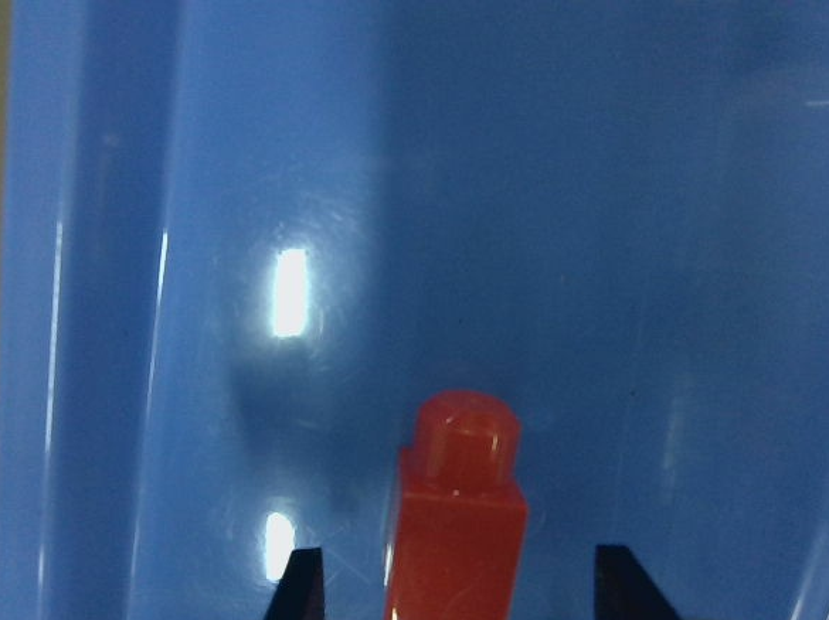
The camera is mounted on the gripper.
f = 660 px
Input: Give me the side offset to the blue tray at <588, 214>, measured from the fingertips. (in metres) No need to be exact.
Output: right by 0.04 metres
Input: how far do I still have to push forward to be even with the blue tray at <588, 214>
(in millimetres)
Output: approx. 32 millimetres
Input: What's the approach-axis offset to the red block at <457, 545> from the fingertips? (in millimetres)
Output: approx. 7 millimetres
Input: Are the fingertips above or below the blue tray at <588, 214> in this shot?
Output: below
